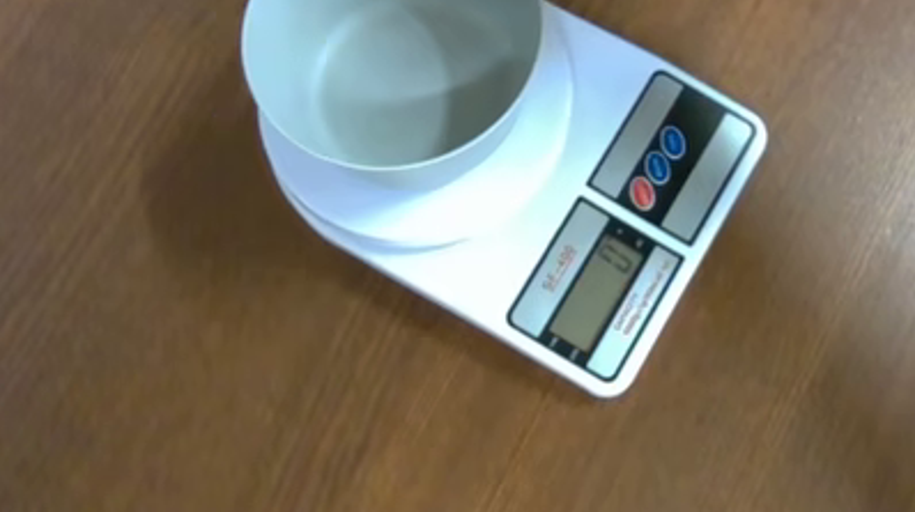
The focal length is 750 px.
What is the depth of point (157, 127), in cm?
38.4
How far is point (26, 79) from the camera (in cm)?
39.3
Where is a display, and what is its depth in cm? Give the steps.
Pixel: (580, 322)
Edge pixels: (567, 343), (624, 243)
Size in pixels = √((624 − 567)² + (343 − 243)²) = 115 px
Real size ≈ 5.3 cm
Distance = focal length × real size / size in pixels = 750 × 5.3 / 115 = 34.6 cm
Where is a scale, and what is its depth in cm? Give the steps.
Pixel: (555, 244)
Edge pixels: (422, 294), (579, 19)
Size in pixels = √((579 − 422)² + (294 − 19)²) = 317 px
Real size ≈ 15.3 cm
Distance = focal length × real size / size in pixels = 750 × 15.3 / 317 = 36.2 cm
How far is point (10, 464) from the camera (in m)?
0.352
